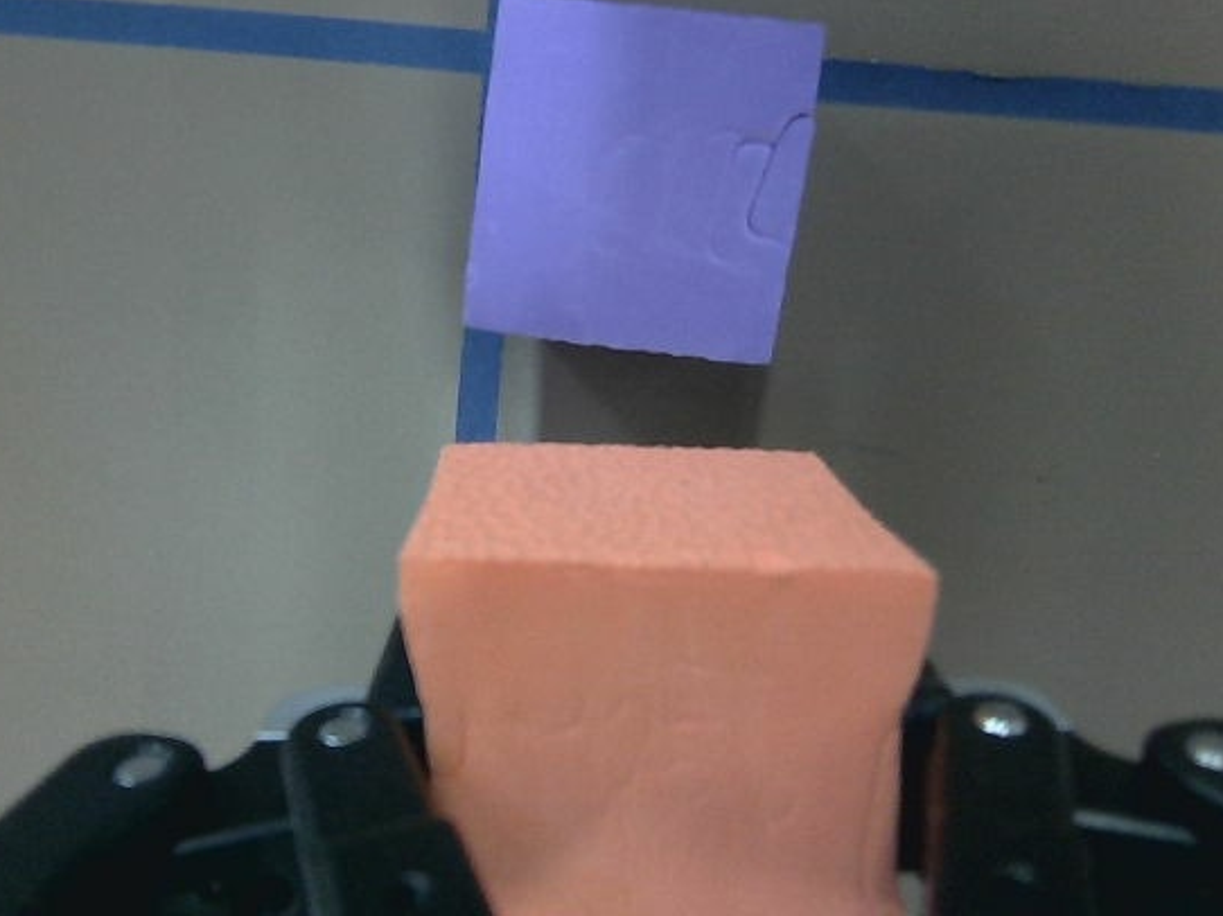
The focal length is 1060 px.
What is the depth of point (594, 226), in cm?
19.1
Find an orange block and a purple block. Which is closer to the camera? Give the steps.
Orange block: at (669, 644), depth ~ 11.6 cm
Purple block: at (648, 131), depth ~ 18.7 cm
Depths: 11.6 < 18.7
Closer: orange block
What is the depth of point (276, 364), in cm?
26.3
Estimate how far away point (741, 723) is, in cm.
11.8
